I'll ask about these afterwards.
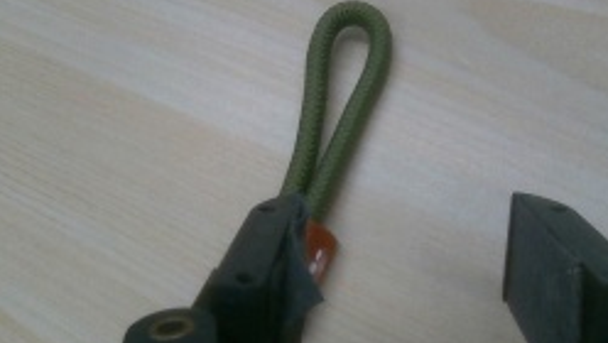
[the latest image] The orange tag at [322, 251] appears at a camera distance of 14.4 cm.
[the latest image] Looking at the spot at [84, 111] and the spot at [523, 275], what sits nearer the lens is the spot at [523, 275].
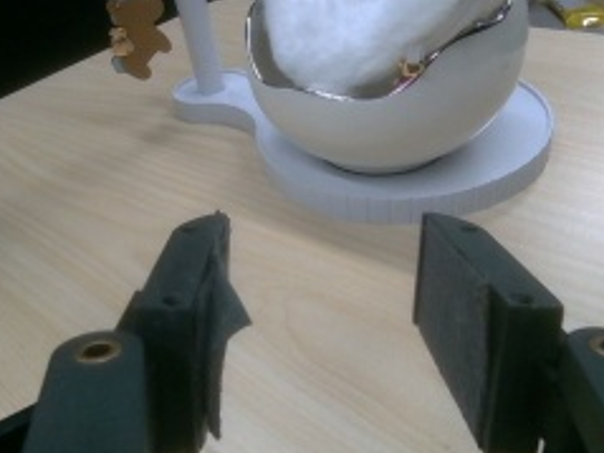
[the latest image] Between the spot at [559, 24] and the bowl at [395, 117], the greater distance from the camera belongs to the spot at [559, 24].
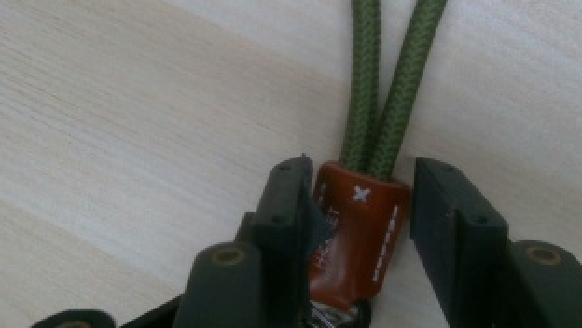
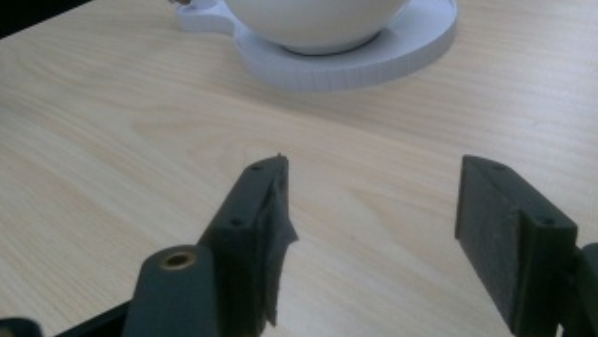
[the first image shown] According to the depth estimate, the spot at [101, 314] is 16.4 cm from the camera.
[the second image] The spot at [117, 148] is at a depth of 37.0 cm.
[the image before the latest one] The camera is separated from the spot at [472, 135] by 10.4 cm.
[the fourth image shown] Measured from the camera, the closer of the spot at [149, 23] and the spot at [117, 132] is the spot at [117, 132].
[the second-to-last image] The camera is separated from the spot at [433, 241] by 7.9 cm.
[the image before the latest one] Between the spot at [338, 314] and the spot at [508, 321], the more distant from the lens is the spot at [338, 314].
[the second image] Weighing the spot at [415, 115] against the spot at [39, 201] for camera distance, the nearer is the spot at [415, 115].
